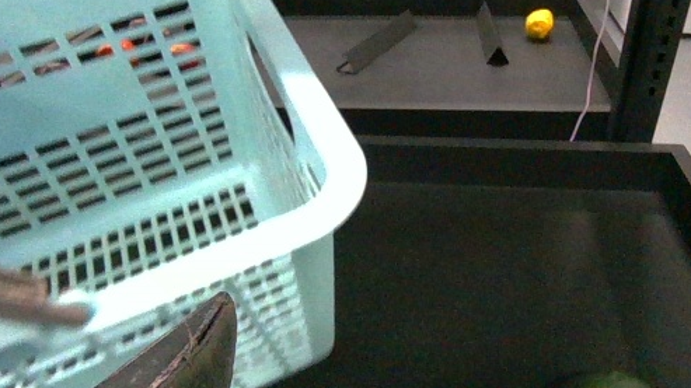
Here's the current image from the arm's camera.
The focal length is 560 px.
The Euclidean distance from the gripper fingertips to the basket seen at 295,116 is 0.197 meters.
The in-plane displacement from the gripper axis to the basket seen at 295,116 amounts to 0.070 meters left and 0.036 meters down.
